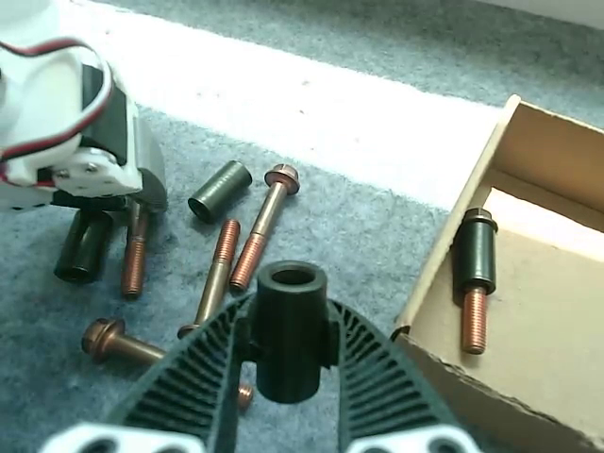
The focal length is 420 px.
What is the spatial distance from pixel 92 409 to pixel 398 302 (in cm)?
14.2

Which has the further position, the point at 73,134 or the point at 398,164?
the point at 398,164

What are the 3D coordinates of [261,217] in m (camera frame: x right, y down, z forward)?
(-0.027, -0.005, 0.224)

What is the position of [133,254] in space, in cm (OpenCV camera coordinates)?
(-8.7, 1.3, 20.7)

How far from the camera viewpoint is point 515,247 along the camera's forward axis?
231mm

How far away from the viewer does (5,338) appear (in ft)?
0.619

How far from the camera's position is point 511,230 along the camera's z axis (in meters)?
0.238

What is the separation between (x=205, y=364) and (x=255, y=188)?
0.524 feet

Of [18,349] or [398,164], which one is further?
[398,164]

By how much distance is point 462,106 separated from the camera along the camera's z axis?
0.984 ft

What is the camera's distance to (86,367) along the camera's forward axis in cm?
18.4

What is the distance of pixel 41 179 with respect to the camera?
0.146 metres

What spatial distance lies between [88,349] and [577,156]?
258 mm

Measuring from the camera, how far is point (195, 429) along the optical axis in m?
0.080

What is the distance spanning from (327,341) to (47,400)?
13.4 cm

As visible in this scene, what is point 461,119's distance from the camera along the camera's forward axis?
29.2 centimetres
